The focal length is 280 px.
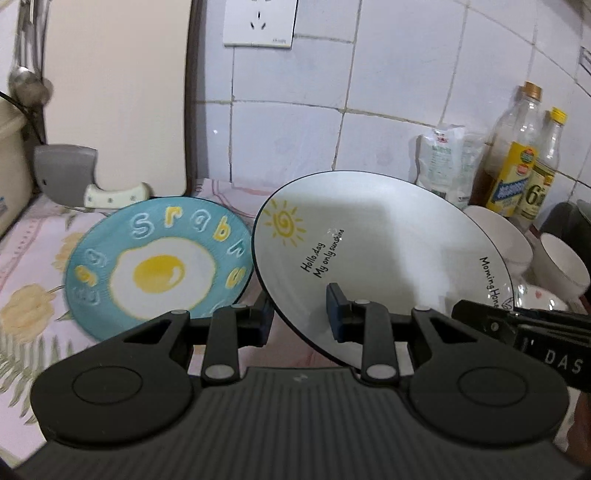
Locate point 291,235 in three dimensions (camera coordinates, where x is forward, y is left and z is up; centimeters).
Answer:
(19.0, 0.4, -0.4)

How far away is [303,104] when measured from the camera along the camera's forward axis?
1.130ft

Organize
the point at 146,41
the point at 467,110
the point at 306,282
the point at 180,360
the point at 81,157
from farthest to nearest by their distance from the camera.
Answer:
the point at 467,110, the point at 81,157, the point at 146,41, the point at 306,282, the point at 180,360

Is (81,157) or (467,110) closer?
(81,157)

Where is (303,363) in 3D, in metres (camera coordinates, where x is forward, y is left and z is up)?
(0.203, -0.004, -0.108)

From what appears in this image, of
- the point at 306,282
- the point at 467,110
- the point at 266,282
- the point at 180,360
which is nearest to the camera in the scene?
the point at 180,360

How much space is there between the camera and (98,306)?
0.657 ft

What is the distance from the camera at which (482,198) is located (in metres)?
0.393

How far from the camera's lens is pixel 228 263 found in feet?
0.869

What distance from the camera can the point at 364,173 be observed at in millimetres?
242

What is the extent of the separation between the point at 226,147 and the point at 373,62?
23.7 centimetres

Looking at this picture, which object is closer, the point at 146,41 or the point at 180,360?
the point at 180,360

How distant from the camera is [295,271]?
6.71 inches

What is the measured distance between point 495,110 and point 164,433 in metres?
0.507

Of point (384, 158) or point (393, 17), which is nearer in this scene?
point (393, 17)

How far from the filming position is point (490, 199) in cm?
36.8

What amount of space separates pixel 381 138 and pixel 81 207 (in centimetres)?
46.4

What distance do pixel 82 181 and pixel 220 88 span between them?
0.811 feet

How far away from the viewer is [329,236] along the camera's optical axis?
0.207 meters

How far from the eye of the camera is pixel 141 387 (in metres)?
0.050

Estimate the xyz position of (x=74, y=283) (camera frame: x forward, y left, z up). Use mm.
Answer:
(197, 216, -52)

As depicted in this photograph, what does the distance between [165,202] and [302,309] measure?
24.2 centimetres

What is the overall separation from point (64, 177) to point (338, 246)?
1.368 feet
